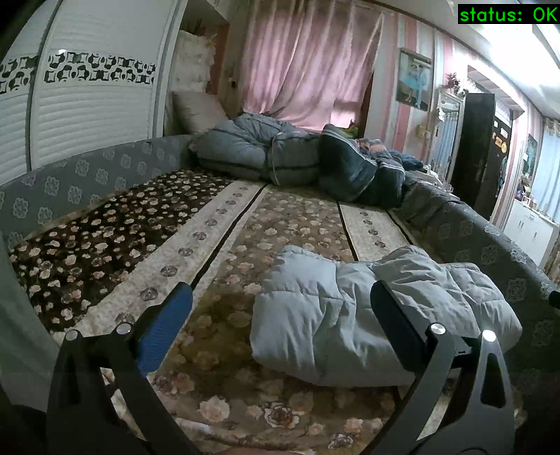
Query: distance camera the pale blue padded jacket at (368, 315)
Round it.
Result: 21 cm
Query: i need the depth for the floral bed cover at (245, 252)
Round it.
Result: 60 cm
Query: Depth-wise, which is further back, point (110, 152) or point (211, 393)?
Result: point (110, 152)
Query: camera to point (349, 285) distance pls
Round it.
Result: 24 cm
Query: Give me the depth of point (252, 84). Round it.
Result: 181 cm
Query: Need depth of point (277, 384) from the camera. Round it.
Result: 27 cm
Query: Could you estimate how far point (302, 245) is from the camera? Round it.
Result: 68 cm
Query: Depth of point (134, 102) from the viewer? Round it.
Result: 100 cm
